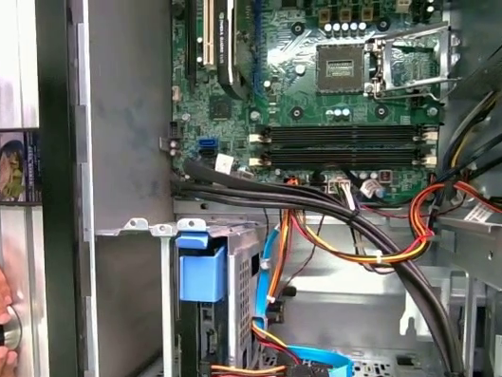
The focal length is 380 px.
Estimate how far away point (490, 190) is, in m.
0.333
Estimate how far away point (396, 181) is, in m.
0.334
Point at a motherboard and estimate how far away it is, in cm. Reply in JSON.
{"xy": [305, 92], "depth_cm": 34.0}
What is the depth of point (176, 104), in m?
0.357
